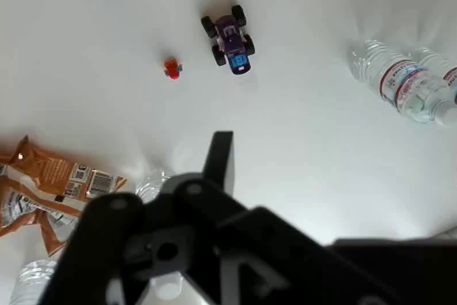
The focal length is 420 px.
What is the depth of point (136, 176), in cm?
60.0
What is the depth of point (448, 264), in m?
0.09
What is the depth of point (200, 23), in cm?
53.8
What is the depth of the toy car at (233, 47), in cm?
51.0
